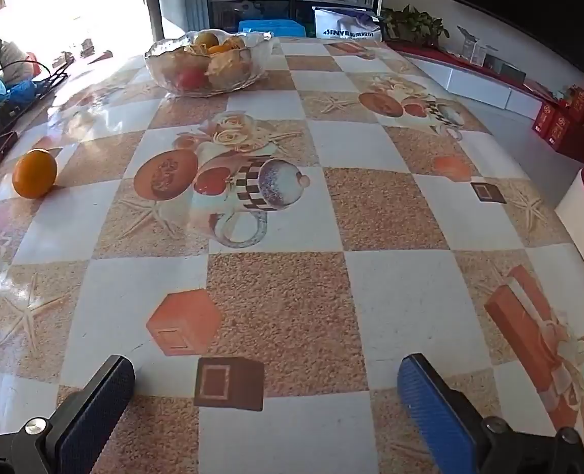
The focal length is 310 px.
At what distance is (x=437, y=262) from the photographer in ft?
0.48

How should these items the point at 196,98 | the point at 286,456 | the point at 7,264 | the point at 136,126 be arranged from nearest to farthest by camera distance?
the point at 286,456 < the point at 7,264 < the point at 136,126 < the point at 196,98

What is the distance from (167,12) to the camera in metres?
1.05

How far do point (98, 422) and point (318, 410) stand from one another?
0.07 metres

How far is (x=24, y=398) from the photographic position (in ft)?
0.28

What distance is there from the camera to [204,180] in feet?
0.60

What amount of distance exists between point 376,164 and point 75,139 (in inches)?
10.09

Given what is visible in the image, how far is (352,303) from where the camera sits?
13.0 centimetres

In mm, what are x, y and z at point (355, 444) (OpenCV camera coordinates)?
(24, 70, 89)

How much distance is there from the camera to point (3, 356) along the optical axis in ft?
0.31

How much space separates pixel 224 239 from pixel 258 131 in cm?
10.9

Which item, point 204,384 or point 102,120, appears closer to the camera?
point 204,384

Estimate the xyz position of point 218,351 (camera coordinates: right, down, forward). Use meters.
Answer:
(-0.028, 0.044, 0.112)

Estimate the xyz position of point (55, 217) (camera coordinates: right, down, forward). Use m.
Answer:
(-0.150, -0.017, 0.159)

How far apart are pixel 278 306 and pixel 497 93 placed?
229.1 centimetres

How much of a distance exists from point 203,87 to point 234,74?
0.03m

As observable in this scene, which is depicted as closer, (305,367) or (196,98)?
(305,367)

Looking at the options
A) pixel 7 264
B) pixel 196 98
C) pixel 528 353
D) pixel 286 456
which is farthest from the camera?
pixel 196 98

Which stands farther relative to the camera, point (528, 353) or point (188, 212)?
point (188, 212)

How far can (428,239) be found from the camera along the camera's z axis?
157 mm

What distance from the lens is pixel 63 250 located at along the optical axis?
14.1cm

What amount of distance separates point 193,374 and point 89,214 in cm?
12.2

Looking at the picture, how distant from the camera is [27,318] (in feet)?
0.36
